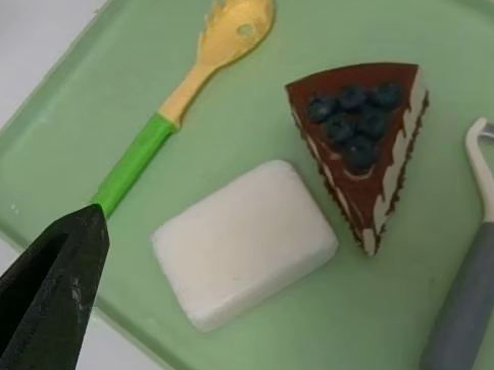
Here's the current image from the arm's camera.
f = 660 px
> Judging by the image, how wide do you think the white soap bar at (250, 238) is? Roughly is fine.
8 cm
> So how far is the white soap bar at (250, 238) from the cake slice at (359, 103)? Roughly is fine.
9 cm
